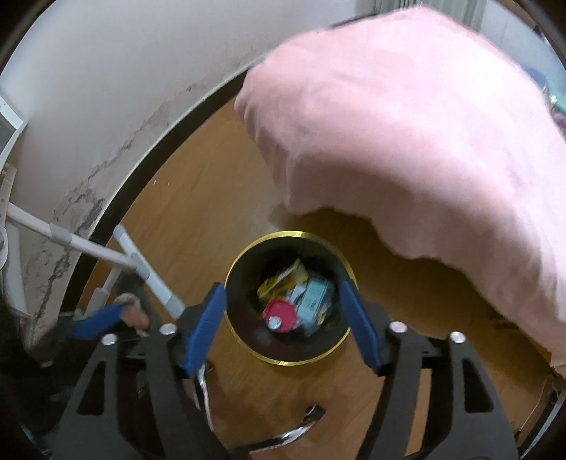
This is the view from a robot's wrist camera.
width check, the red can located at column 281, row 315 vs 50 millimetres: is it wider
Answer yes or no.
yes
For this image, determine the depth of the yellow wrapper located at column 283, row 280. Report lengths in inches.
20.9 inches
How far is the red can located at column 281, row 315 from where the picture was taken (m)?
0.519 metres
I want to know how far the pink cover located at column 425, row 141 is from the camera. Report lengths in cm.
22.8 centimetres
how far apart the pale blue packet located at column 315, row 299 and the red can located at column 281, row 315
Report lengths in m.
0.094 metres
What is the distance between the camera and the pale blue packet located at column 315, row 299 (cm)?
50.8 centimetres
